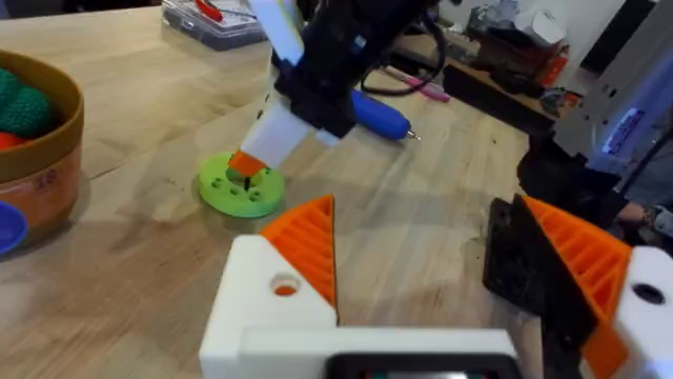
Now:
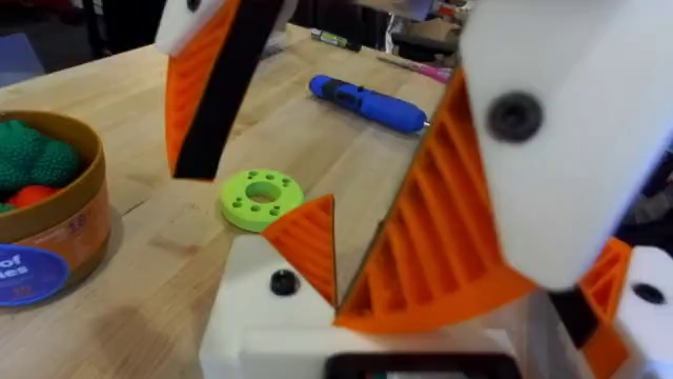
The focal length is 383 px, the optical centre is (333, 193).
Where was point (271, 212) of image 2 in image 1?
[251, 197]
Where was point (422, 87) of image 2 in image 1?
[407, 97]
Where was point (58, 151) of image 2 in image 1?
[32, 98]
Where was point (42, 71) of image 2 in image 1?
[7, 15]
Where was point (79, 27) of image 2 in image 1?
out of view
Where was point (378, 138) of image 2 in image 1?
[361, 139]
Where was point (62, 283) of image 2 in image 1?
[18, 242]
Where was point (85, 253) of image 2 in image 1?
[49, 212]
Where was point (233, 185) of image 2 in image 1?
[213, 165]
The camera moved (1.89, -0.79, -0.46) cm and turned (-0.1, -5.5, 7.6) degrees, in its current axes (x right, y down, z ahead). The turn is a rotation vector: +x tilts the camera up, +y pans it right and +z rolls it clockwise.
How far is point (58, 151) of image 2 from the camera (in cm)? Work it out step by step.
Same point in image 1: (32, 98)
Lens distortion: small
Corrected for the turn = (32, 98) rotated by (0.1, 5.5, -7.6) degrees = (78, 139)
Disparity in x = 78 − 58 = 20 px
Pixels from centre = 78 − 333 = -255 px
Depth = (focal length × move right − pixels from centre × move ahead) ÷ disparity = (383 × 1.89 − (-255) × (-0.46)) ÷ 20 = (723.87 − 117.3) ÷ 20 = 606.57 ÷ 20 = 30.3 cm
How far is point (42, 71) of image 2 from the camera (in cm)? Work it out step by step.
Same point in image 1: (7, 15)
Lens distortion: small
Corrected for the turn = (7, 15) rotated by (0.1, 5.5, -7.6) degrees = (47, 66)
Disparity in x = 47 − 42 = 5 px, too small to triangulate
Estimated depth ≈ 138.8 cm
